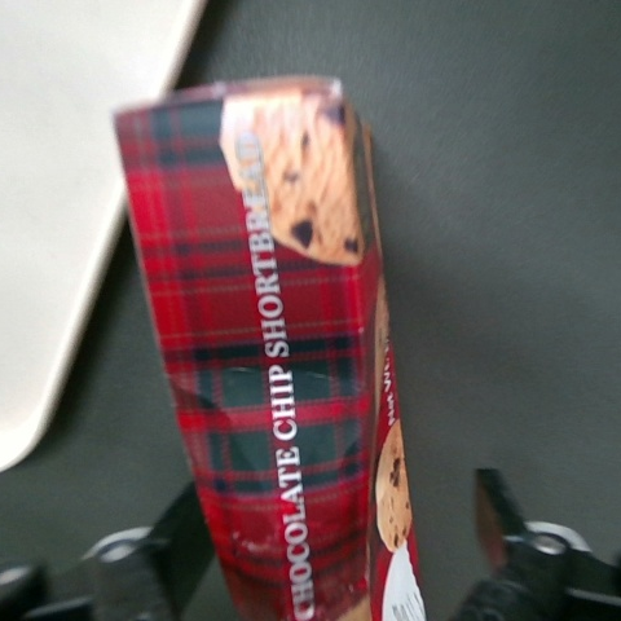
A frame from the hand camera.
The horizontal and vertical correction to target the tray located at (30,193) is 4.0 in to the left and 3.6 in up.
The lateral offset of the tartan box located at (281,296) from the gripper fingertips is 0.3 in to the left.
Ignoring sideways offset, the tray located at (30,193) is ahead of the fingertips along the gripper's axis by 0.5 in.
The gripper's vertical error to the tartan box located at (281,296), expressed in its own frame, is 2.6 in up.
The tartan box located at (281,296) is at a depth of 3.8 in.
